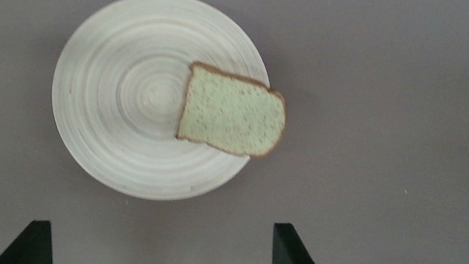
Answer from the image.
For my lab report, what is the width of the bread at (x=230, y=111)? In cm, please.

14.0

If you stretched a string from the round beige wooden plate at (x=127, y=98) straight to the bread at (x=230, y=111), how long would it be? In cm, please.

15.0

